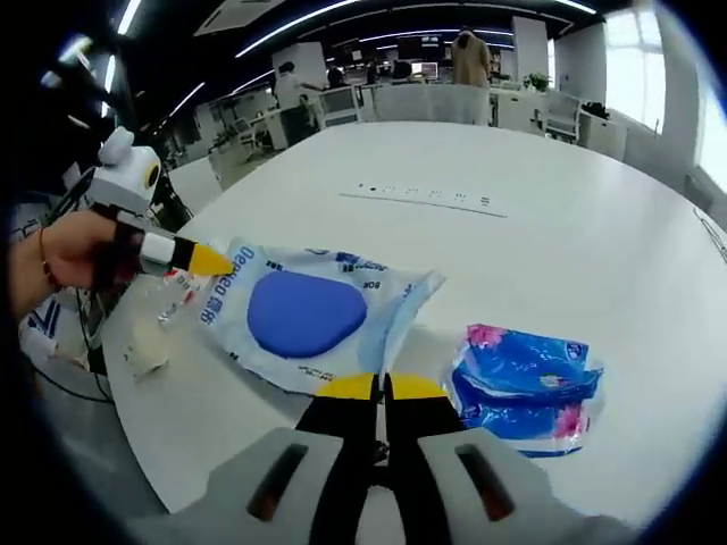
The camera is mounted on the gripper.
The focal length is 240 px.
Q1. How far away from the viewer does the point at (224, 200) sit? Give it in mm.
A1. Around 557mm

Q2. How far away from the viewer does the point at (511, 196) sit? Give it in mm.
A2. Around 351mm

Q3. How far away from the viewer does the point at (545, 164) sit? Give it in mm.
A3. Around 445mm

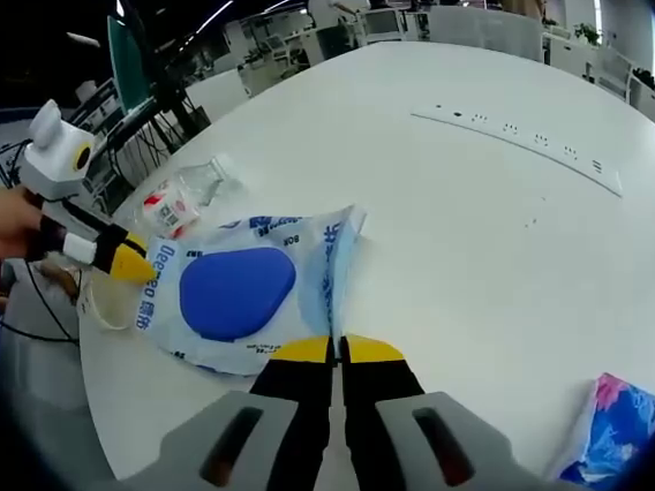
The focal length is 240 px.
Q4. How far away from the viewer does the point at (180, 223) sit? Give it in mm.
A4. Around 231mm

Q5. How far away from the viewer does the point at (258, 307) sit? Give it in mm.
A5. Around 153mm

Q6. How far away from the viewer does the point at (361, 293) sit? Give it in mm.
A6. Around 153mm

